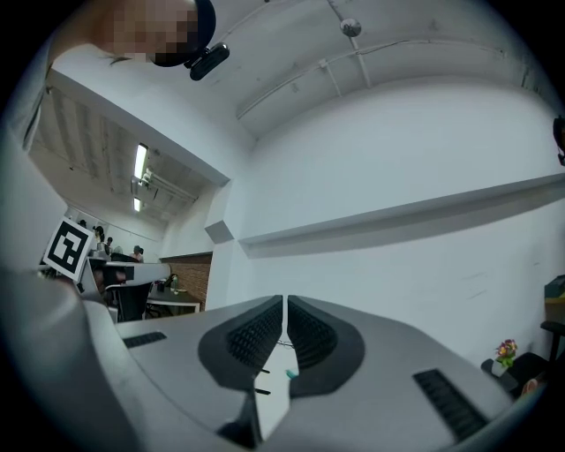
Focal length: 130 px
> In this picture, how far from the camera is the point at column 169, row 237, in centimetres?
Estimated at 364.3cm.
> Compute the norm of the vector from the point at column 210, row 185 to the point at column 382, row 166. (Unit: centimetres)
About 291.2cm, straight-line.
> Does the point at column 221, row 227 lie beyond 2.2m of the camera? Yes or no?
no
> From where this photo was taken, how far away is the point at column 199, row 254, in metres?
That's 1.878m.
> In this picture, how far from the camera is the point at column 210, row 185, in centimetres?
Somewhere near 254.4cm.
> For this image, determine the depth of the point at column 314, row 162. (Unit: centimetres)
About 100.1cm.
